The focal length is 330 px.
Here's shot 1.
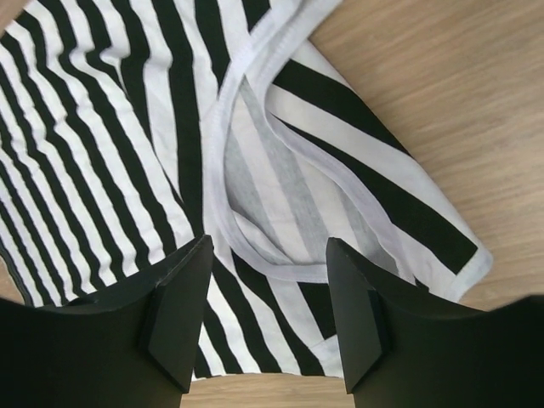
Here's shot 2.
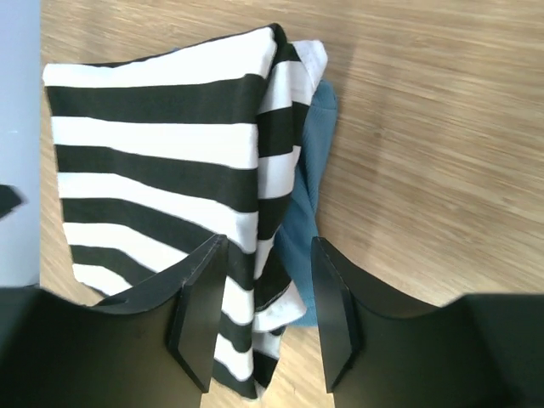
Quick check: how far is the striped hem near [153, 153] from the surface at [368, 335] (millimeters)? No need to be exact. 170
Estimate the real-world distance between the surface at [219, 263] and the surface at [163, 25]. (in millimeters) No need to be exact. 211
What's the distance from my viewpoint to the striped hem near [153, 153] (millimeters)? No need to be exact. 197
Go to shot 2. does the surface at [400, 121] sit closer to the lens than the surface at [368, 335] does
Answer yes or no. no
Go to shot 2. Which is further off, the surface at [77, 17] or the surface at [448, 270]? surface at [77, 17]
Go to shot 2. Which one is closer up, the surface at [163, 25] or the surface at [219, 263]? surface at [219, 263]
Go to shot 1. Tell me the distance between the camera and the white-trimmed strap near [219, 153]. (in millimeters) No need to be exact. 252
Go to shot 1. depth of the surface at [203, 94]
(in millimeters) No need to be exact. 247
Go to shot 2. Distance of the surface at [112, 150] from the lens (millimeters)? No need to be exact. 220
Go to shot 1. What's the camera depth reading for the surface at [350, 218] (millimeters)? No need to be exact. 224
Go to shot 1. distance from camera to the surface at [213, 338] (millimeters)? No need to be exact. 299
